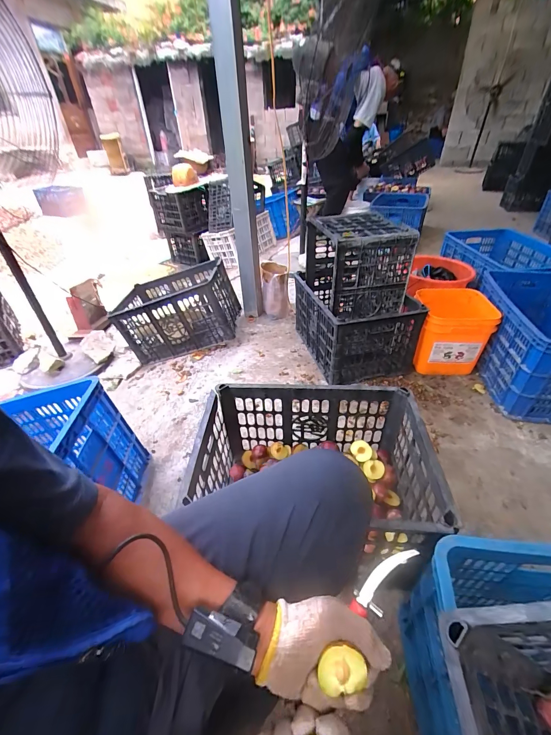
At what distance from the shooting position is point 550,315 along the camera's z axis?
126.8 cm

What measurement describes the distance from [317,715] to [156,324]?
131.4 cm

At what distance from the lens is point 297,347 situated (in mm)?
1407

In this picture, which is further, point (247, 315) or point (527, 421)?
point (247, 315)

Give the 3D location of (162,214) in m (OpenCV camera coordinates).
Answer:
(-0.903, -1.225, 2.511)

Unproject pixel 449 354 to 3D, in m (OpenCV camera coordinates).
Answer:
(0.638, -0.048, 1.149)

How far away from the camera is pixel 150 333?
4.607ft

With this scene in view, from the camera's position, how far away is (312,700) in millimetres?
303

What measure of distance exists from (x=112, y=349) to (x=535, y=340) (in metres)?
1.715

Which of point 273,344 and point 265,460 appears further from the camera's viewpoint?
point 273,344

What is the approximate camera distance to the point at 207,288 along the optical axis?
133.5 centimetres

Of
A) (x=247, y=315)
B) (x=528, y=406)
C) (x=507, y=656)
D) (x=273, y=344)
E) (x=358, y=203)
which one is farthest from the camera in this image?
(x=358, y=203)

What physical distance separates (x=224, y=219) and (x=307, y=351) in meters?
1.521

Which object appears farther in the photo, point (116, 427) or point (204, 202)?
point (204, 202)

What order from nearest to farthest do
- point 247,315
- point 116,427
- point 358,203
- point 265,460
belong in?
point 116,427, point 265,460, point 247,315, point 358,203

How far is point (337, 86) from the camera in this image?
155.8cm

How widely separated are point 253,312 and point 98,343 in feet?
2.517

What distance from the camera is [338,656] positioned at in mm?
298

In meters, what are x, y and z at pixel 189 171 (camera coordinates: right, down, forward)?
(-0.669, -1.518, 2.431)

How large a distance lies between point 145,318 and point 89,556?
118.2 centimetres

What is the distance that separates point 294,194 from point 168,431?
2.301 metres

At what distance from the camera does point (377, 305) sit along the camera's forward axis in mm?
1171

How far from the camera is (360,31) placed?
1527mm
